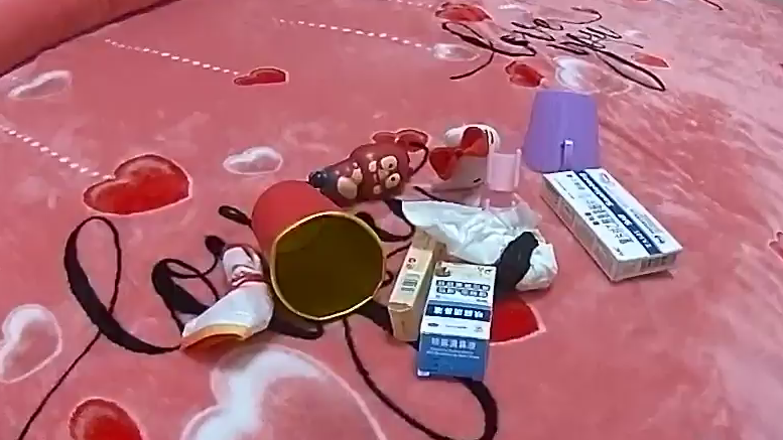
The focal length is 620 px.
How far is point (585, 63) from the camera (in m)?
0.720
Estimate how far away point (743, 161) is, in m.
0.571
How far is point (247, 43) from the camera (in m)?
0.719
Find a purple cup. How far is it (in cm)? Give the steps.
Position in the image: (560, 140)
Endpoints: (527, 131), (598, 131)
Size in pixels = 598 - 527 = 71 px
Real size ~ 6.1 cm
Depth = focal length * real size / size in pixels = 620 * 6.1 / 71 = 53.3 cm
